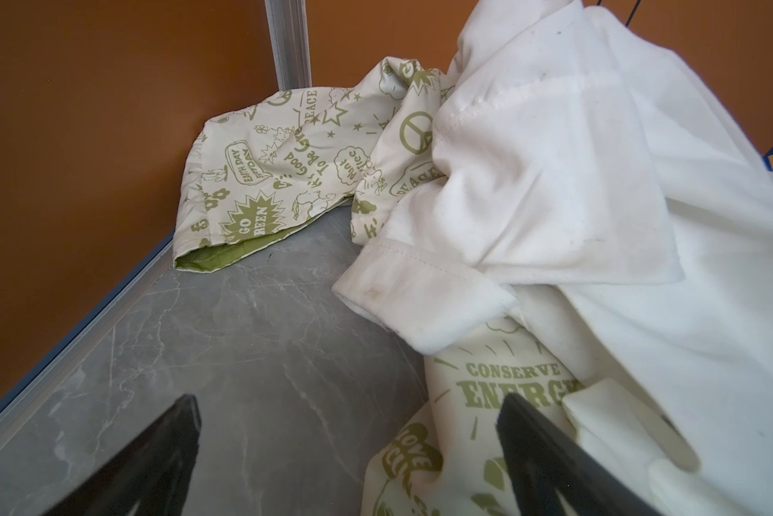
Is it a move to the right to line the TCP up with the cloth at pixel x=605, y=192?
Yes.

What is the forward (approach-axis) distance from the jaw tips to the cloth at pixel x=605, y=192?
Roughly 7.1 centimetres ahead of the tips.

The cloth at pixel x=605, y=192: does the gripper go up or down in its camera picture to point straight at it?
Shift up.

